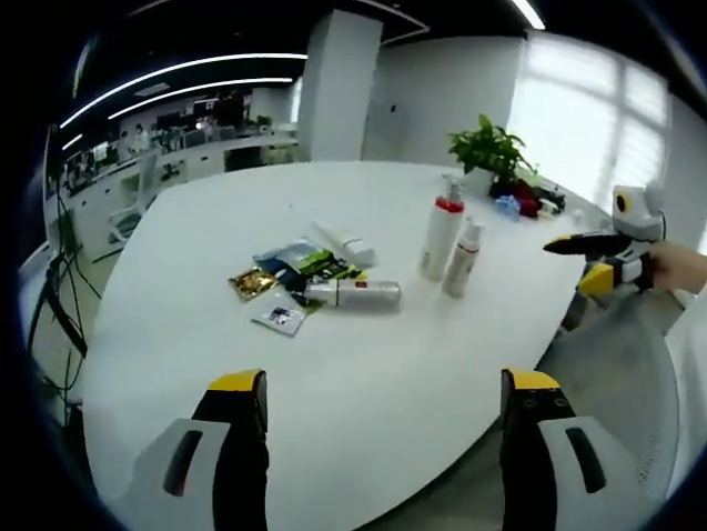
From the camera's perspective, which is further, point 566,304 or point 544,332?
point 566,304

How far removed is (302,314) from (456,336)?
199 millimetres

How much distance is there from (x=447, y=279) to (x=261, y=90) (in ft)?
20.531

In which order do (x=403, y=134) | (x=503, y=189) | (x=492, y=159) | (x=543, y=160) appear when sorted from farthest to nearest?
(x=403, y=134), (x=543, y=160), (x=503, y=189), (x=492, y=159)

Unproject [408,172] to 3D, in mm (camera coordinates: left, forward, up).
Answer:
(-269, 1087, 465)

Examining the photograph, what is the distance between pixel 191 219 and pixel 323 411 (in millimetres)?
560

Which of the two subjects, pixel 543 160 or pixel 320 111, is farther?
pixel 320 111

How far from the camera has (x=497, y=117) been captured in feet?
5.585

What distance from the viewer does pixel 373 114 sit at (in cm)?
305.3

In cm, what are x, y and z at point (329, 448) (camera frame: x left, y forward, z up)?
(2.6, 15.7, -15.6)

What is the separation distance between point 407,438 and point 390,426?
0.021 meters

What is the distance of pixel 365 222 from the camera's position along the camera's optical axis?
526mm

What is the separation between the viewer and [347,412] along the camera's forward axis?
18.8cm

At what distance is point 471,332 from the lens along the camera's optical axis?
277 mm

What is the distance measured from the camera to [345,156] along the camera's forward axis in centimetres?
283.2

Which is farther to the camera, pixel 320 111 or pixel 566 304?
pixel 320 111

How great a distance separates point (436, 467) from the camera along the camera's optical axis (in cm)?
14.0

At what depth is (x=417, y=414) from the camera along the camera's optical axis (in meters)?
0.187

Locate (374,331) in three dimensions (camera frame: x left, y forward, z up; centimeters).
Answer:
(-2.5, 27.4, -7.9)

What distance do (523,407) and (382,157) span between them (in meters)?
3.568

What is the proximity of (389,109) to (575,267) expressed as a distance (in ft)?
10.603

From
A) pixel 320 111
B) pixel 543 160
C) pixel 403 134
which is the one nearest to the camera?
pixel 543 160

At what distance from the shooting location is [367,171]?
997 millimetres
